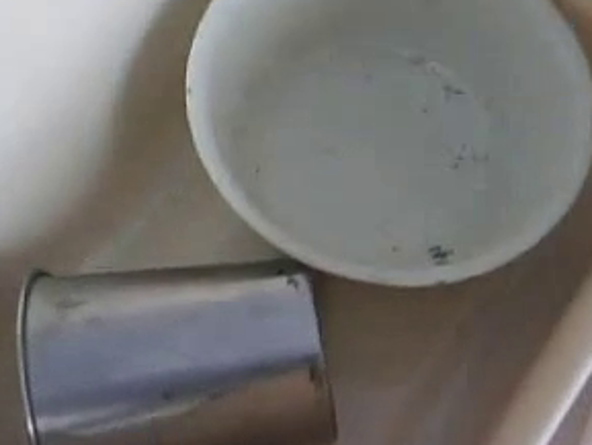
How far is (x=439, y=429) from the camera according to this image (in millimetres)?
322

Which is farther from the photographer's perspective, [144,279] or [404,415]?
[404,415]

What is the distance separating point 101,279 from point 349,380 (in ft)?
0.301

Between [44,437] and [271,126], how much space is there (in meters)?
0.144

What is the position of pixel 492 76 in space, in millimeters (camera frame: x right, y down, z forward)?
(67, -50, 346)

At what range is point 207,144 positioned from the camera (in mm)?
299

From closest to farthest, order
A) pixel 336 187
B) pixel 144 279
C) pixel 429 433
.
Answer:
pixel 144 279, pixel 429 433, pixel 336 187

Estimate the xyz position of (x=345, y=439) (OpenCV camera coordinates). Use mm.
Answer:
(16, 70, 325)

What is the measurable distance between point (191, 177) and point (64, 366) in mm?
110

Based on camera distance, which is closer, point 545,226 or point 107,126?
point 545,226

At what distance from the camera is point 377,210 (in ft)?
1.151

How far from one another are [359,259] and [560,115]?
0.263ft

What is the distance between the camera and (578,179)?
298 mm

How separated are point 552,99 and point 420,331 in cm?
8.6

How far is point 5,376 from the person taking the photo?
0.334 meters

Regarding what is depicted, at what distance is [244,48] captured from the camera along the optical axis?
1.087 ft

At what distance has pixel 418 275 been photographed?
289 millimetres

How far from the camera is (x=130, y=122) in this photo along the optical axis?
0.346 meters

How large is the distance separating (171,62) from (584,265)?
15.5 centimetres

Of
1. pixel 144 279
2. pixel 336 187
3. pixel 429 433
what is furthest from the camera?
pixel 336 187

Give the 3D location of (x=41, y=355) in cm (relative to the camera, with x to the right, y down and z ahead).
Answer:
(-6.8, 3.6, 27.2)

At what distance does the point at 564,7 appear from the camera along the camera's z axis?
326mm

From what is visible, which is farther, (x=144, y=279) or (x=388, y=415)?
(x=388, y=415)
